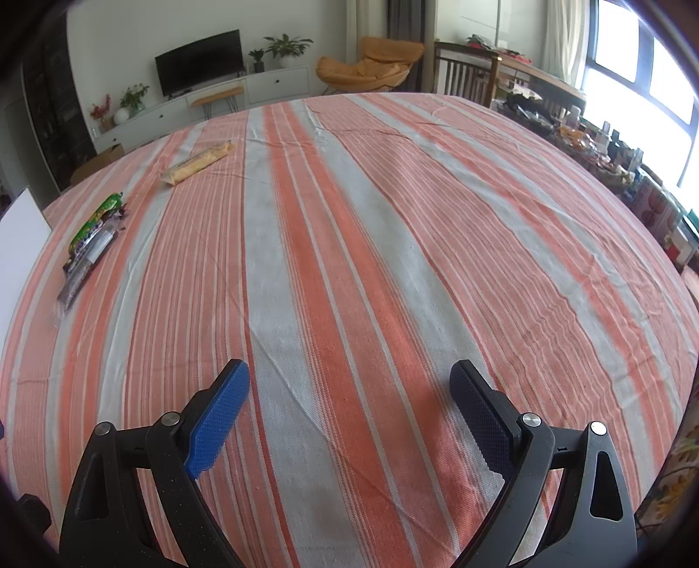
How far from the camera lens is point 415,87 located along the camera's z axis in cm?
189.8

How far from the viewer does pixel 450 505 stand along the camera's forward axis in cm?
7.7

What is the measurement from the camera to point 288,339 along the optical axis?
0.128 meters

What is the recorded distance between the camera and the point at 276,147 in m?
0.273

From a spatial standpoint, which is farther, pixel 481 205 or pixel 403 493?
pixel 481 205

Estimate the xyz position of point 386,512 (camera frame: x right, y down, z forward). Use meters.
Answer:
(0.016, 0.088, 0.078)

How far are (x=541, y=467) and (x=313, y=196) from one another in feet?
0.696

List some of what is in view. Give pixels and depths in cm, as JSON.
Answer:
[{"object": "beige pack", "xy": [199, 163], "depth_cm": 24.7}]

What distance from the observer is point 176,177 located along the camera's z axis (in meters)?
0.230

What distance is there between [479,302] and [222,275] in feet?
0.504

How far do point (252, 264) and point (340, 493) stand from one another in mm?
134

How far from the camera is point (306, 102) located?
1.371 feet

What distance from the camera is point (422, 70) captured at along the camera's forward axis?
1730mm

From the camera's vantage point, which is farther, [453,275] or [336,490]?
[453,275]

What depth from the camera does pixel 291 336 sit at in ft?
0.423

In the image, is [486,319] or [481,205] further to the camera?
[481,205]

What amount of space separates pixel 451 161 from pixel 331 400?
0.254 m

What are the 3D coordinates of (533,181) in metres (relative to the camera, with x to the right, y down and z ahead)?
(0.212, -0.122, 0.233)
